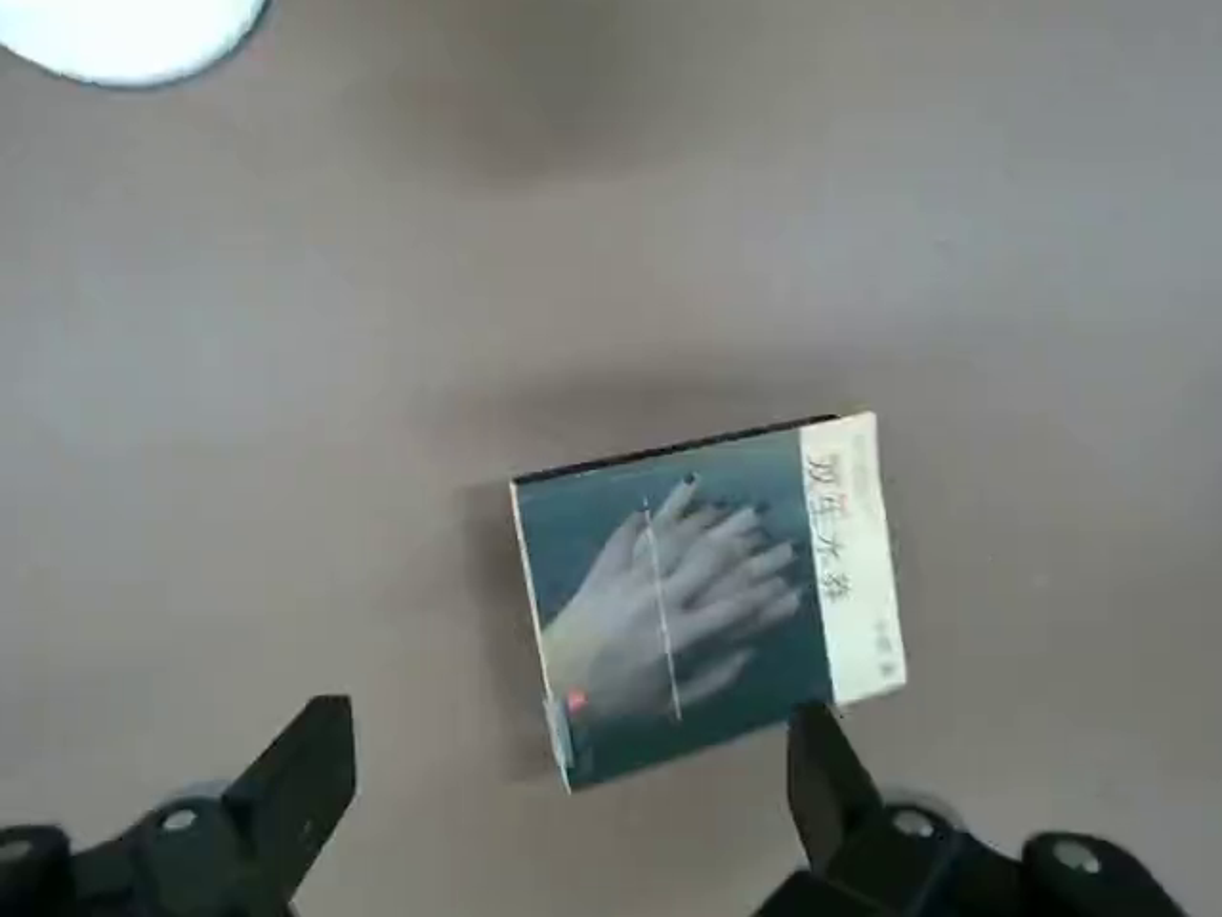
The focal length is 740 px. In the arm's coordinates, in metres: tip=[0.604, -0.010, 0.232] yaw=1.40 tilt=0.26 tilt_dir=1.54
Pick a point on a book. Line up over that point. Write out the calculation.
Book: at (711, 577)
Spot straight below the gripper: (488, 527)
Offset right in the picture: about 0.116 m
Offset up in the picture: about -0.029 m
Picture right, in the arm's axes = (cos(yaw), sin(yaw)) = (cos(1.40), sin(1.40)) = (0.170, 0.985)
Picture up, in the arm's axes = (-sin(yaw), cos(yaw)) = (-0.985, 0.170)
Move = offset right * picture right + offset up * picture up = 0.116 * (0.170, 0.985) + (-0.029) * (-0.985, 0.170) = (0.048, 0.109) m
New position = tip + move = (0.604, -0.010) + (0.048, 0.109) = (0.652, 0.099) m
Distance to move = sqrt(0.048^2 + 0.109^2) = 0.119 m
Already lined up (within 0.02 m)? 0.119 >= 0.02, so no
